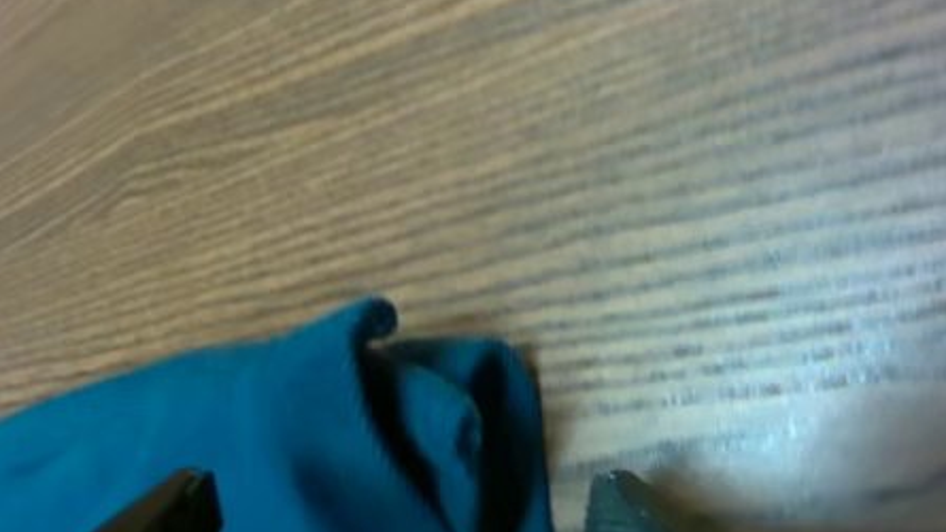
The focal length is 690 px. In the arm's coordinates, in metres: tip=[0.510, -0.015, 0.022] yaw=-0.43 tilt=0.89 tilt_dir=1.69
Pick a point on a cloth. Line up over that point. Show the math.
Cloth: at (366, 439)
Where the gripper would land: (484, 498)
Error right in the image ≈ -0.020 m
Error up in the image ≈ 0.010 m
Image right, in the arm's axes = (cos(yaw), sin(yaw)) = (cos(-0.43), sin(-0.43)) = (0.909, -0.417)
Image up, in the arm's axes = (-sin(yaw), cos(yaw)) = (0.417, 0.909)
Move = error right · image right + error up · image up = -0.020 · (0.909, -0.417) + 0.010 · (0.417, 0.909) = (-0.014, 0.017) m
Goal = tip + move = (0.510, -0.015) + (-0.014, 0.017) = (0.496, 0.002) m
Distance to move = √((-0.014)² + 0.017²) = 0.022 m
Lined up before moving (within 0.02 m)? 0.022 ≥ 0.02, so no
